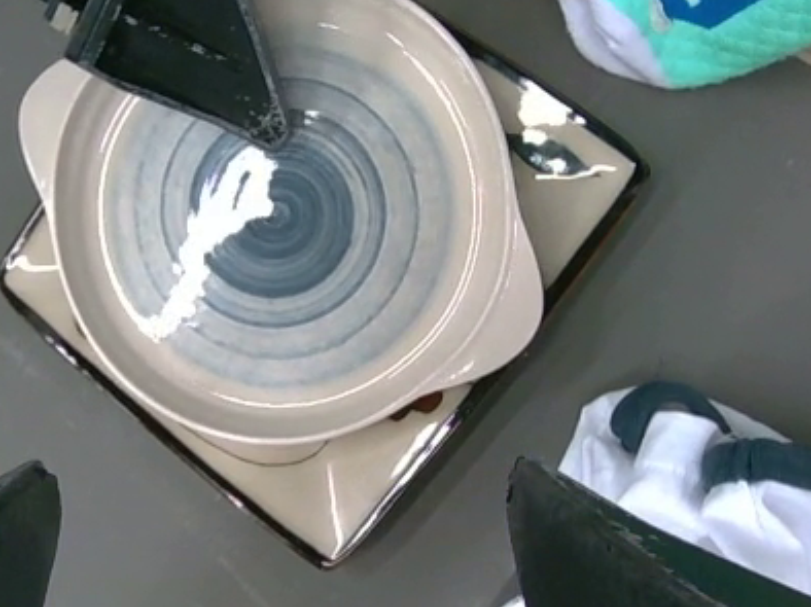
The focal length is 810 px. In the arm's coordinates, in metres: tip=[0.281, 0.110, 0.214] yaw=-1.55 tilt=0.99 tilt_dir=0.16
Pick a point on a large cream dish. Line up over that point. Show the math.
Large cream dish: pixel (519, 295)
Where the gripper would land: (385, 466)
Offset right in the picture ≈ 0.054 m
Offset up in the picture ≈ 0.064 m
Picture right, in the arm's axes = (cos(yaw), sin(yaw)) = (cos(-1.55), sin(-1.55)) = (0.021, -1.000)
Picture up, in the arm's axes = (-sin(yaw), cos(yaw)) = (1.000, 0.021)
Move = offset right × picture right + offset up × picture up = 0.054 × (0.021, -1.000) + 0.064 × (1.000, 0.021) = (0.065, -0.053) m
Goal = tip + move = (0.281, 0.110) + (0.065, -0.053) = (0.346, 0.057) m
Length of the move = √(0.065² + (-0.053)²) = 0.084 m
Lined up to begin with (within 0.02 m)? 0.084 ≥ 0.02, so no
